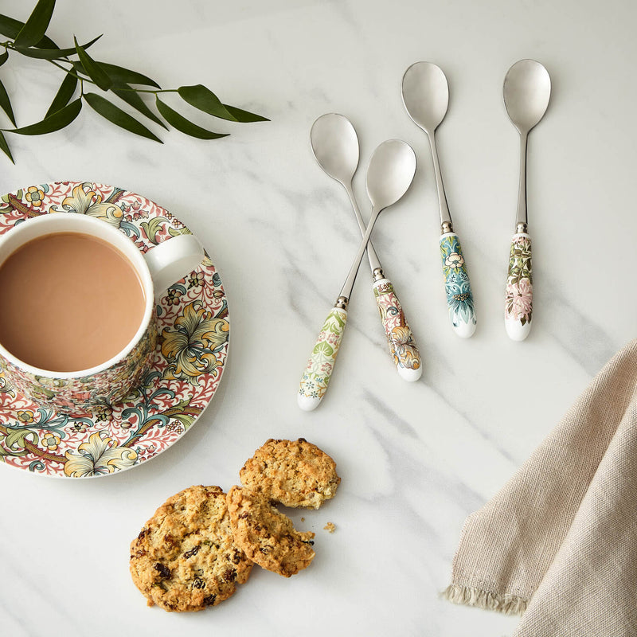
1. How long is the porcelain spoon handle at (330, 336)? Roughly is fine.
116mm
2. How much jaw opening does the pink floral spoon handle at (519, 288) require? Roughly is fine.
14mm
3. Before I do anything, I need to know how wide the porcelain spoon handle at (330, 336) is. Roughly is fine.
12mm
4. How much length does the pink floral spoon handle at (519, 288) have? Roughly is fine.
60mm
